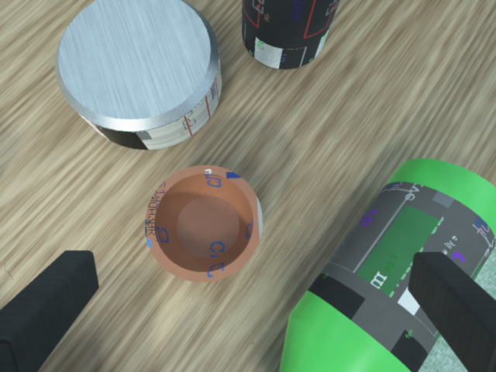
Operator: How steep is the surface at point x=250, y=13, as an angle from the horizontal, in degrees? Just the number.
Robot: 90
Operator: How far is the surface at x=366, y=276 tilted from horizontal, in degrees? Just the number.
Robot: 37
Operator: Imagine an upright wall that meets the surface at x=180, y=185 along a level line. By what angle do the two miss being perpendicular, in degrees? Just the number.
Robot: 82
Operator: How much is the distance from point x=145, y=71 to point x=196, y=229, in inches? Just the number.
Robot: 3.4
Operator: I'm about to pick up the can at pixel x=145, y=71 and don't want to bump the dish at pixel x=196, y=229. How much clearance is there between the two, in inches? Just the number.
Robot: 0.9
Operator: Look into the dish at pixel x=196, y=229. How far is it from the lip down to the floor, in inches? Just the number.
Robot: 0.8
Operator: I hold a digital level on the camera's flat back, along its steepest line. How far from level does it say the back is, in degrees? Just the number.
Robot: 14
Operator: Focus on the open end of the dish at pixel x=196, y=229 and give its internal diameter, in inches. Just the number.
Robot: 1.9
